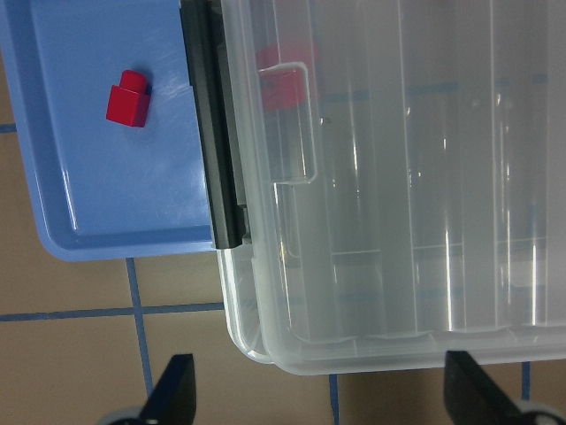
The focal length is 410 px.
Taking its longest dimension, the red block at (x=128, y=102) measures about 5.8 cm.
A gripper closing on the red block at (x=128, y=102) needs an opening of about 4.0 cm.
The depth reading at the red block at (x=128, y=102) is 43.7 cm.
